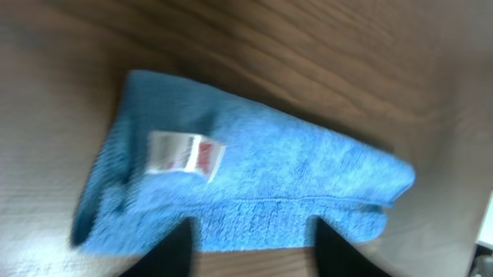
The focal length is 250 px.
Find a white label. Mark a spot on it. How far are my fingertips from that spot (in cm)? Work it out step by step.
Where the fingertips would meet: at (245, 227), depth ≈ 9.5 cm
White label: at (186, 152), depth ≈ 13.1 cm
Ahead = object depth - fingertip depth = 13.1 - 9.5 = 3.6 cm
Right of the fingertips ≈ -3.1 cm
Down from the fingertips ≈ -2.7 cm
Distance = √(ahead² + right² + down²) = √(3.6² + (-3.1)² + (-2.7)²) = 5.5 cm
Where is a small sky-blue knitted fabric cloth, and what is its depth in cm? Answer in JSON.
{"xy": [298, 172], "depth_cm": 20.5}
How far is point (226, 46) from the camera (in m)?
0.168
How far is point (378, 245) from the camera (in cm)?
35.7
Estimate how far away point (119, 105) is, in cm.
14.1
